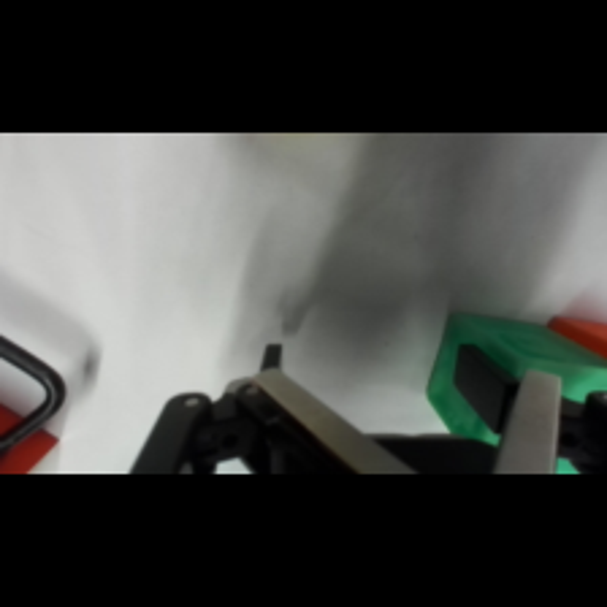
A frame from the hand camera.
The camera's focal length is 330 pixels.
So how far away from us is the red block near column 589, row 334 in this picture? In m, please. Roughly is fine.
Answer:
Roughly 0.15 meters.
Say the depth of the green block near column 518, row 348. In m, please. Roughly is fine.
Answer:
Roughly 0.13 meters.
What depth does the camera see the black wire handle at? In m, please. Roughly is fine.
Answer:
Roughly 0.15 meters.
